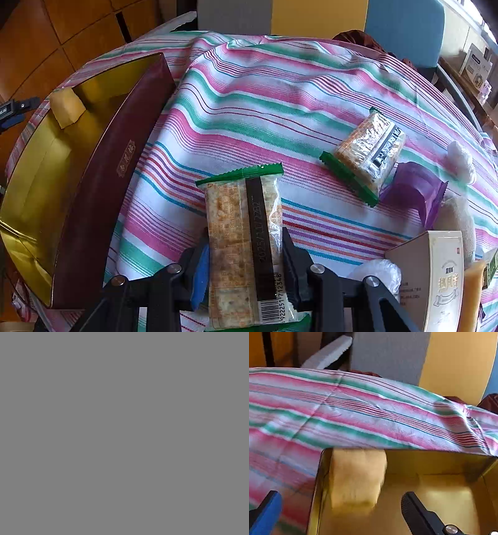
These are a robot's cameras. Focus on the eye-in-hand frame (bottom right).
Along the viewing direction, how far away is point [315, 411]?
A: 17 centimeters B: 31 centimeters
B
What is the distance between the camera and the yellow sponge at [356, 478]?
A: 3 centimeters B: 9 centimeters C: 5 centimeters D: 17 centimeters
D
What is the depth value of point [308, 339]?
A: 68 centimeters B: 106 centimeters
B
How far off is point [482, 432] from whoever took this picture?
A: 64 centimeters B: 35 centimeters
B
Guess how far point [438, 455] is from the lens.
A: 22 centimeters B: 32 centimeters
A
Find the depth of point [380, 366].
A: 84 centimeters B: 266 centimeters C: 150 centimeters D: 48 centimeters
A
